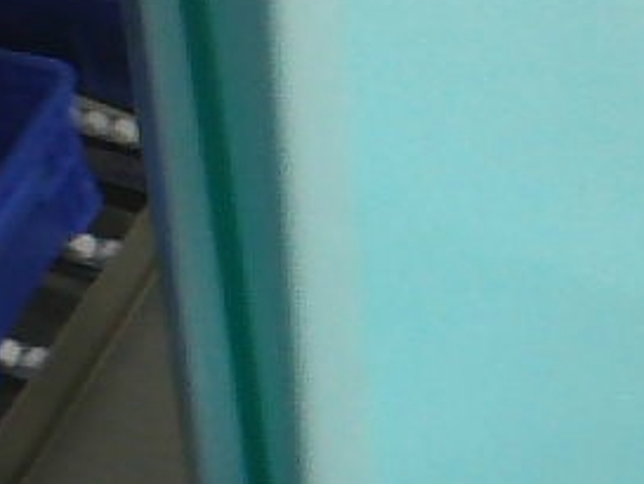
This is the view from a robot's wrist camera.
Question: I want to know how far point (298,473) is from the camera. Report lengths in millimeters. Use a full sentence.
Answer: Point (298,473) is at a depth of 86 millimeters.

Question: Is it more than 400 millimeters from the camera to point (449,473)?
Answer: no

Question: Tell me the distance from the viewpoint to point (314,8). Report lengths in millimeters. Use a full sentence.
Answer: Point (314,8) is at a depth of 82 millimeters.

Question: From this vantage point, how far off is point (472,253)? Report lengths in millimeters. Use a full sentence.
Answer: Seen from the camera, point (472,253) lies at a depth of 203 millimeters.

